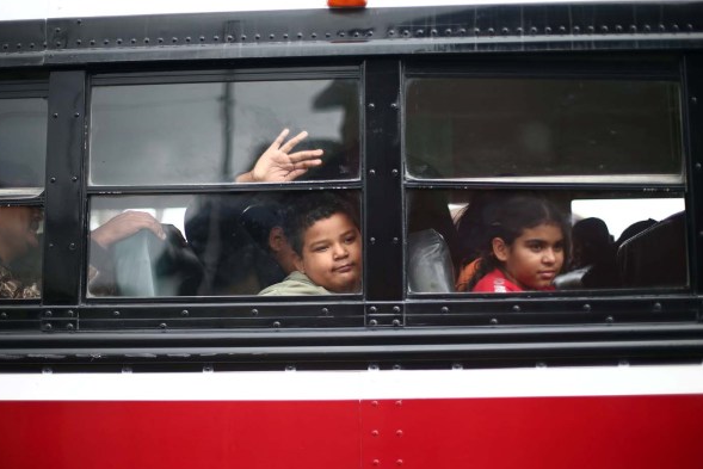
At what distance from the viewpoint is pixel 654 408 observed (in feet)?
14.7

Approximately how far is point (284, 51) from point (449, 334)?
3.41 feet

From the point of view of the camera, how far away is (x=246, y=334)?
4.55 metres

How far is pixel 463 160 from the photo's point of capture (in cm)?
467

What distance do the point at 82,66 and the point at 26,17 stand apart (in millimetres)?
262

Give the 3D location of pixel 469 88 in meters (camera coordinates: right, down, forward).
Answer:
(0.38, -0.47, 4.67)

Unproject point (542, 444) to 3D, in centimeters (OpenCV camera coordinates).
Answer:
(59, 64, 447)

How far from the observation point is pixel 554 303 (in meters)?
4.56

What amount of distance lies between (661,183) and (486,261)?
0.61 metres

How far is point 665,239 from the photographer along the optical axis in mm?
4700

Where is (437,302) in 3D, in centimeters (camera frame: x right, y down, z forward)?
(27, 21, 458)

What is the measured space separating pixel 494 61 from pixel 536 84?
153 millimetres

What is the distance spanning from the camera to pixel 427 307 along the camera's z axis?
15.0ft

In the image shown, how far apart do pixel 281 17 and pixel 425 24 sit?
464mm

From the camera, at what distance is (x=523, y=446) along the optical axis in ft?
14.7

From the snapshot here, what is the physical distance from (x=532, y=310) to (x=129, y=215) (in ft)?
4.46

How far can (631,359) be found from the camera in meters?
4.51

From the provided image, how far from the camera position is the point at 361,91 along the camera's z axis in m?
4.66
